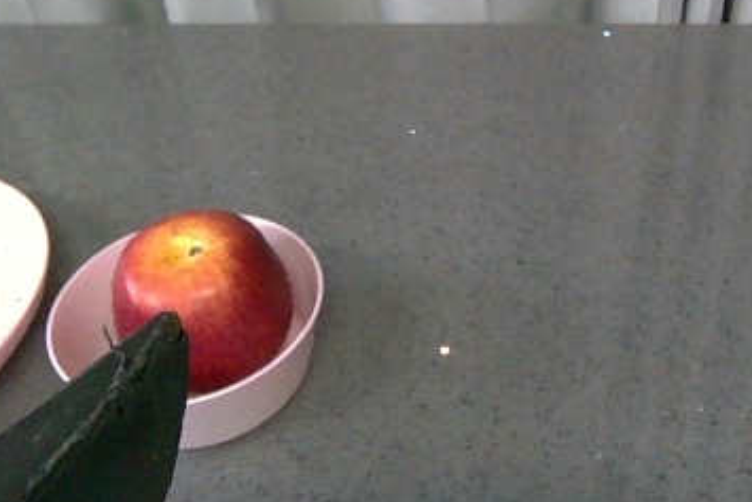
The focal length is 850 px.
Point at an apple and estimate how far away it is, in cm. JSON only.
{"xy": [204, 265], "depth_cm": 34.8}
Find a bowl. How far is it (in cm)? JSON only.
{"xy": [223, 414], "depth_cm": 34.4}
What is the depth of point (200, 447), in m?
0.360
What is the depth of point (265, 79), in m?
0.647
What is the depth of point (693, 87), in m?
0.636
